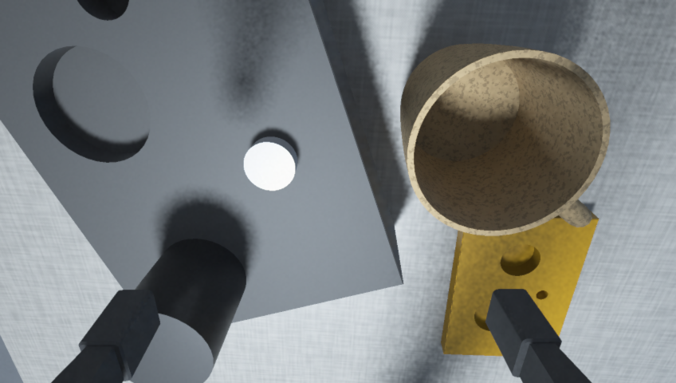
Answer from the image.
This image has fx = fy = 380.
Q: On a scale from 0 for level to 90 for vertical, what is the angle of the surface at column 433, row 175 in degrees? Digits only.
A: 86
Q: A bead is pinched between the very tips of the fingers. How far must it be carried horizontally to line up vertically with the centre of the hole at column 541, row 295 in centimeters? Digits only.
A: 16.1
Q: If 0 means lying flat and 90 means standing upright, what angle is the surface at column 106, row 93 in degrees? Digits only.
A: 0
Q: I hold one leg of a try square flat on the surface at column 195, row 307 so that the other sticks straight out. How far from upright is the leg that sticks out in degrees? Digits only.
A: 90
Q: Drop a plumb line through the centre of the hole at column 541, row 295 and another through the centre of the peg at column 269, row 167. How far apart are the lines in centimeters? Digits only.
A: 19.2
